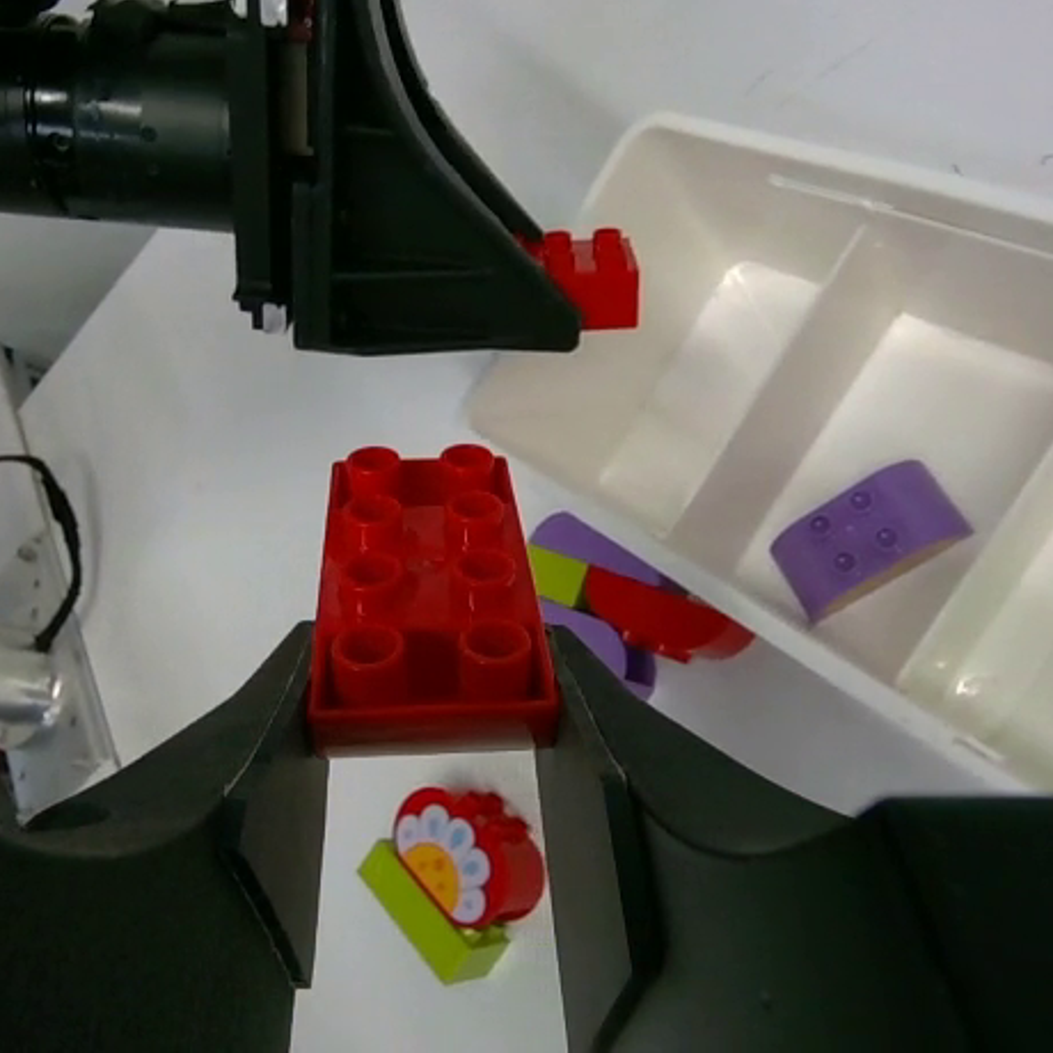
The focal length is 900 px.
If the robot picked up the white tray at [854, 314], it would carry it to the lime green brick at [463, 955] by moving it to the left in the frame.
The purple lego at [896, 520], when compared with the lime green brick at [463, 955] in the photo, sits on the right.
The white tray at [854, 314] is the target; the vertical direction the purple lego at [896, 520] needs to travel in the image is up.
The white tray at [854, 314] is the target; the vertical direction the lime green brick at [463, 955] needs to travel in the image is up.
